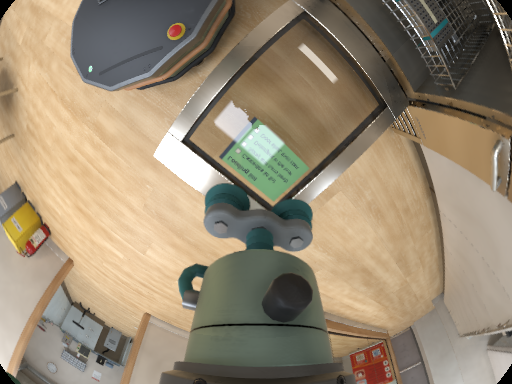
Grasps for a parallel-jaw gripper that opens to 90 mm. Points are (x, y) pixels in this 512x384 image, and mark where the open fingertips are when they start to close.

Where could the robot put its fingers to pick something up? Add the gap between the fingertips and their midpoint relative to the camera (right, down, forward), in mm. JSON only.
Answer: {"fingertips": [[168, 24], [183, 37]], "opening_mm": 63, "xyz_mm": [-188, -377, 289]}

